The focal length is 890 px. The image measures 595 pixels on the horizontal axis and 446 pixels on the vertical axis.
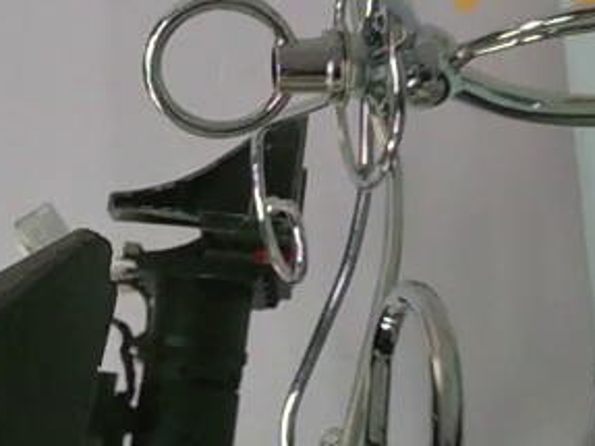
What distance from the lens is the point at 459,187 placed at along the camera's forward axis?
0.902 m

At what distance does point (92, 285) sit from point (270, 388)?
73.8 centimetres

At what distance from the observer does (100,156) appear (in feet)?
2.844

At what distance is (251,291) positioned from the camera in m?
0.508

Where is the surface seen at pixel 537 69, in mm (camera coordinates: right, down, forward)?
(257, -163, 925)

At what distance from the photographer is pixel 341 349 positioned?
0.877 m

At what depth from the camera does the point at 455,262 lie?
0.894 metres

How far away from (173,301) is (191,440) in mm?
74

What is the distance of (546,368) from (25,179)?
0.539m

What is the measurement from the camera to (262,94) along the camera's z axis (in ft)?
2.932

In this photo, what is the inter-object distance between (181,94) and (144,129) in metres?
0.051

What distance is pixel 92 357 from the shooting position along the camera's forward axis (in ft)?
0.474

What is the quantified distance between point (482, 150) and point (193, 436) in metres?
0.522

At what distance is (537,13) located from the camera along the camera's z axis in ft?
3.064

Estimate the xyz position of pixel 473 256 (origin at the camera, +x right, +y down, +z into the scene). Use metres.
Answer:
(0.179, 0.033, 0.897)

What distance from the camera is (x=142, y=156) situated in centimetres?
87.2

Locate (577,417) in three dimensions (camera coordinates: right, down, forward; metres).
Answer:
(0.280, 0.193, 0.888)
